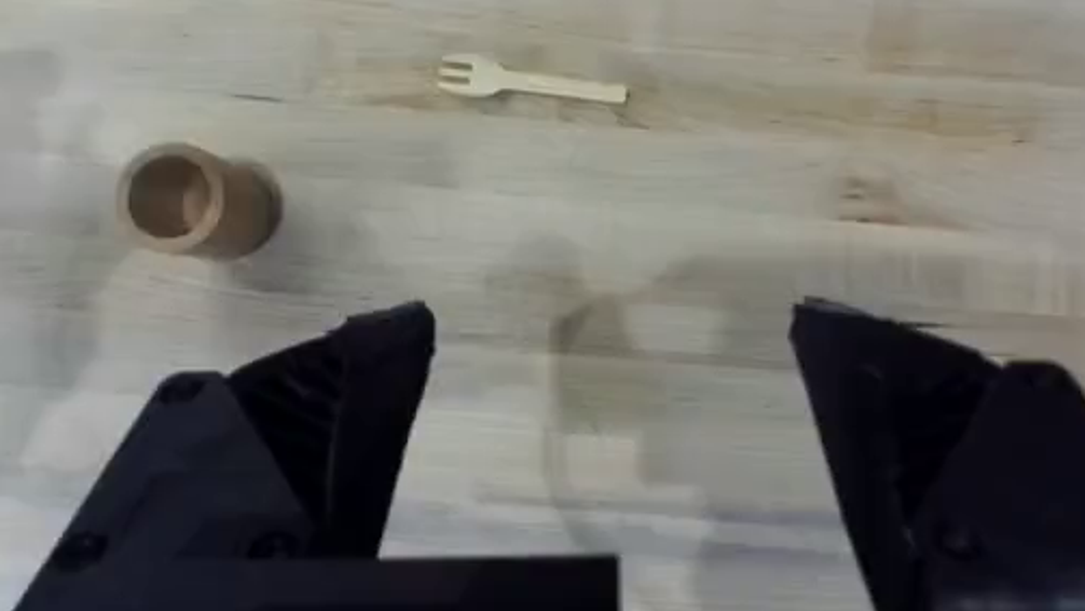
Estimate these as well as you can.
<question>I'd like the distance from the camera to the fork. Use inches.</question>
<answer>approximately 18.6 inches</answer>
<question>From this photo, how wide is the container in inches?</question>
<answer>approximately 2.2 inches</answer>
